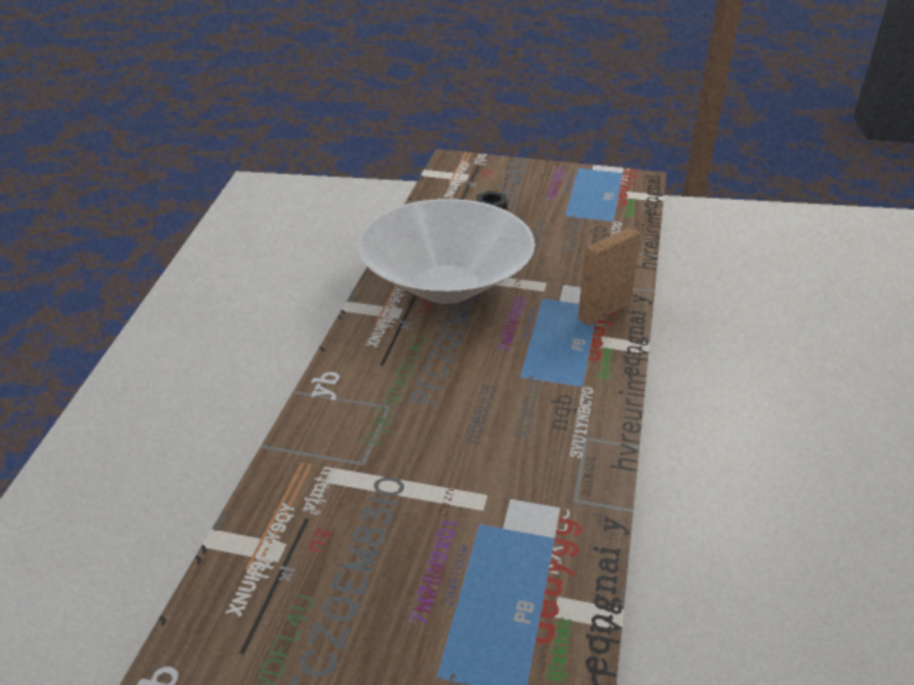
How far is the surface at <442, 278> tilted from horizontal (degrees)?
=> 0 degrees
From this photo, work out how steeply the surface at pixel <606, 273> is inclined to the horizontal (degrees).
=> 90 degrees
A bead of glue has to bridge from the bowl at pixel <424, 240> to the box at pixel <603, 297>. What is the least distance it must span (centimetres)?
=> 4.0 cm
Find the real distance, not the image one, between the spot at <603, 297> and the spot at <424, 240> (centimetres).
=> 15.4 cm
